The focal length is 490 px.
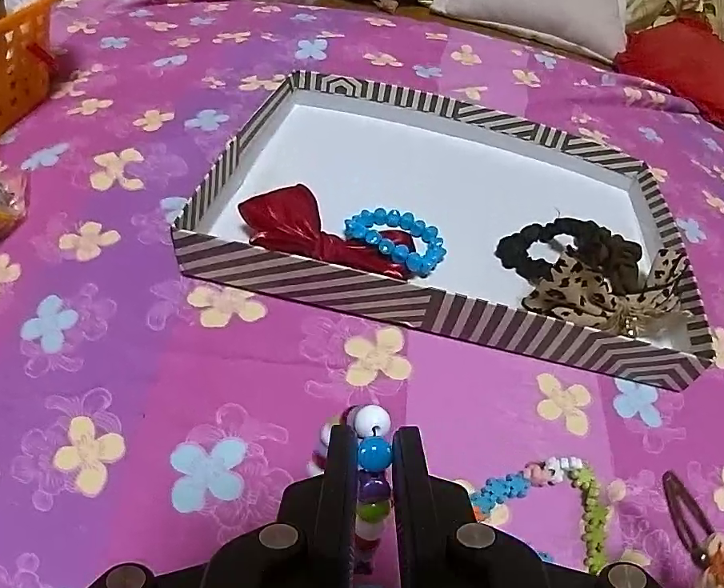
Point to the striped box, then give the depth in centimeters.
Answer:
(426,311), 25.8 centimeters

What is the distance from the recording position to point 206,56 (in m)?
0.502

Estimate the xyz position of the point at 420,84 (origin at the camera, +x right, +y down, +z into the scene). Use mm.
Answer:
(62, -228, 499)

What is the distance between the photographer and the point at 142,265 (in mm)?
285

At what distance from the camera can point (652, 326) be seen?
11.15 inches

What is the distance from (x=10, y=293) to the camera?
0.845 ft

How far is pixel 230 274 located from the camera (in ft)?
0.886

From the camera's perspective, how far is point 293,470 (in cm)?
21.3

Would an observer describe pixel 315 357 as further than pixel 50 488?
Yes

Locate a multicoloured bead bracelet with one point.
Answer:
(371,483)

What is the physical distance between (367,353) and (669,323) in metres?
0.202

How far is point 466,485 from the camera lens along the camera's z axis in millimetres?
217

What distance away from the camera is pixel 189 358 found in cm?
24.5

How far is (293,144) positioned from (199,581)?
0.354m

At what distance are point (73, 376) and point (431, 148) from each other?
318 mm

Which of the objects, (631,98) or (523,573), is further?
(631,98)

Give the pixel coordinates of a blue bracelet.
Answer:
(398, 239)

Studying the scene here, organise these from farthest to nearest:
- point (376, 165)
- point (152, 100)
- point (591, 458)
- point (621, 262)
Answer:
1. point (152, 100)
2. point (376, 165)
3. point (621, 262)
4. point (591, 458)

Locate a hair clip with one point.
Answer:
[686, 511]

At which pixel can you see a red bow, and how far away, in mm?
(298, 223), 288 mm

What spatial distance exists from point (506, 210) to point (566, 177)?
93 millimetres

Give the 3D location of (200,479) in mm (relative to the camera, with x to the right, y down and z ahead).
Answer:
(-74, 83, 204)
